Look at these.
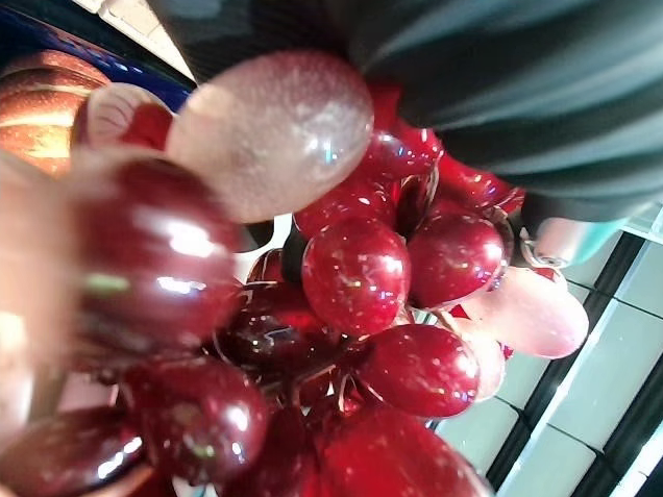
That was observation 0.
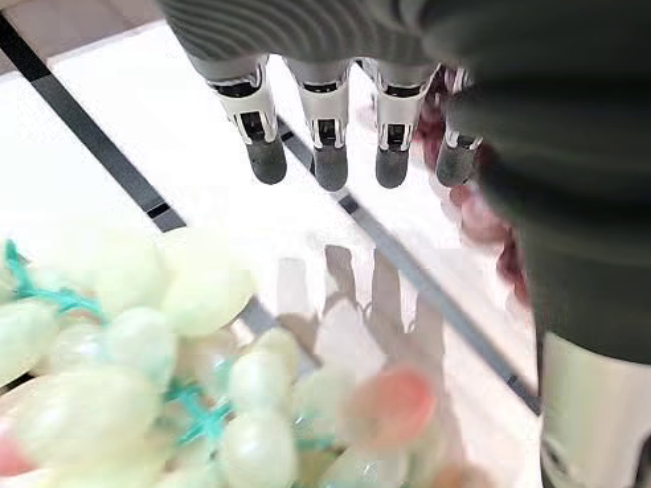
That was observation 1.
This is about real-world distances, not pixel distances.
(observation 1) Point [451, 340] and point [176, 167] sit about 150 millimetres from each other.
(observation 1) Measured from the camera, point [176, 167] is 197 millimetres away.
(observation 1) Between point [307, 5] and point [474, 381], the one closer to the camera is point [307, 5].
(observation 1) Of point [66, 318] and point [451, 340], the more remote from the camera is point [451, 340].
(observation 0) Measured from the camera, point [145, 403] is 67 millimetres away.
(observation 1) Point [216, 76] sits 107 millimetres from the camera.
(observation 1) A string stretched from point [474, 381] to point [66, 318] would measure 162 millimetres.
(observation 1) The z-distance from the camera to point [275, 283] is 186 millimetres.
